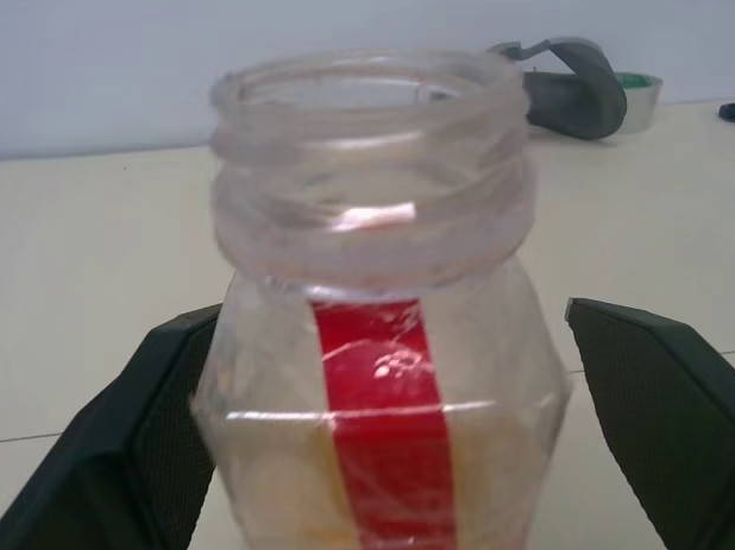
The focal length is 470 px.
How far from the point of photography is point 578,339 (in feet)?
0.316

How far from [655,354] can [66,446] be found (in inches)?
3.31

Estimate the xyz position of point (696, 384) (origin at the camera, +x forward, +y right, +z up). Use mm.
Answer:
(64, 45, -15)

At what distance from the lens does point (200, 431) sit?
0.073m

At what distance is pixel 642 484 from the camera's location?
73 millimetres

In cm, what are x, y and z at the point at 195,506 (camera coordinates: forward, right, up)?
(7.1, -2.6, -3.5)

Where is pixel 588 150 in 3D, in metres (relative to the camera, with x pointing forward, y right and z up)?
(0.459, 0.217, 0.123)

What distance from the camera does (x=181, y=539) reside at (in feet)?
0.222

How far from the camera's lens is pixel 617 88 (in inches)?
16.36

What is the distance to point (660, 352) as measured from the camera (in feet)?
0.232

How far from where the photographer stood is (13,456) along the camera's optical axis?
201 millimetres

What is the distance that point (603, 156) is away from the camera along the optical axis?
44.6 centimetres

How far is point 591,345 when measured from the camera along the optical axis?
0.091 m
